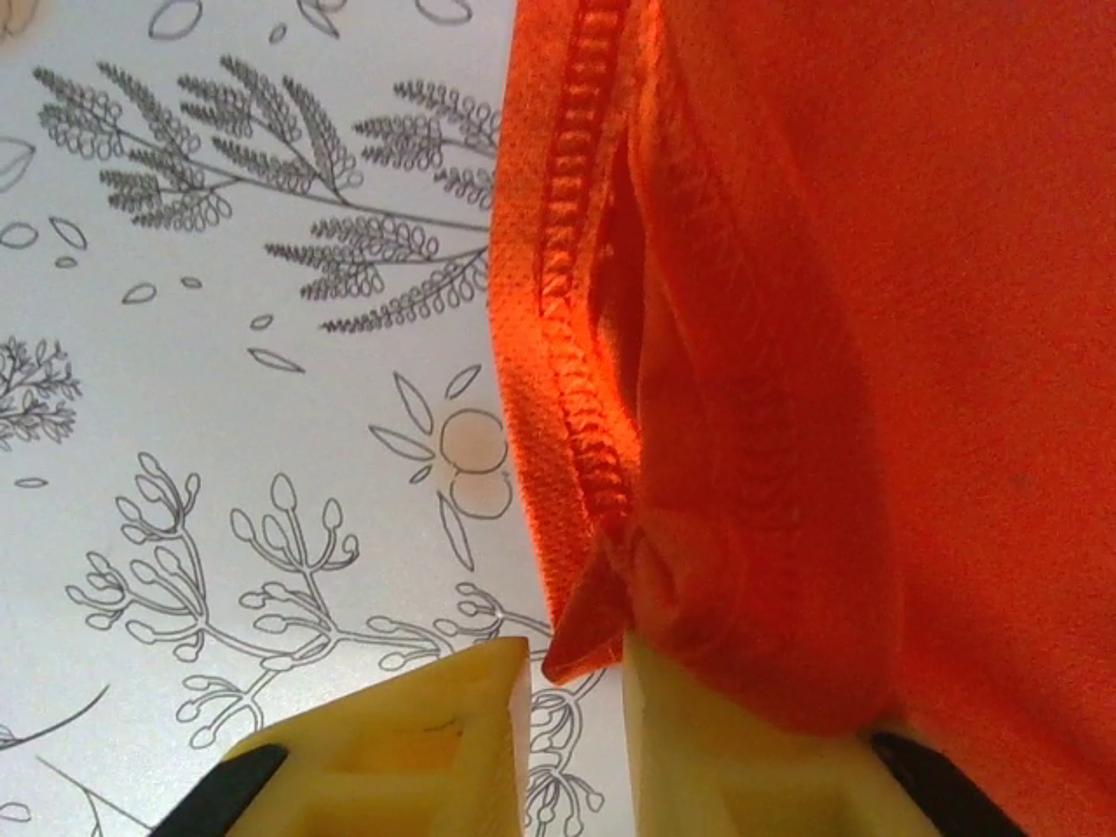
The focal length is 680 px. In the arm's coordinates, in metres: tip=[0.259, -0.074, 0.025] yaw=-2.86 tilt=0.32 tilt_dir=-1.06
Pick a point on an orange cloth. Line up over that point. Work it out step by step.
Orange cloth: at (804, 300)
Where the gripper would land: (579, 651)
Offset right in the picture ~ 0.027 m
Offset up in the picture ~ 0.049 m
Picture right, in the arm's axes = (cos(yaw), sin(yaw)) = (cos(-2.86), sin(-2.86)) = (-0.961, -0.278)
Picture up, in the arm's axes = (-sin(yaw), cos(yaw)) = (0.278, -0.961)
Move = offset right * picture right + offset up * picture up = 0.027 * (-0.961, -0.278) + 0.049 * (0.278, -0.961) = (-0.012, -0.055) m
Goal = tip + move = (0.259, -0.074) + (-0.012, -0.055) = (0.247, -0.129) m
Distance to move = sqrt((-0.012)**2 + (-0.055)**2) = 0.056 m
Lined up before the move (within 0.02 m)? 0.056 >= 0.02, so no
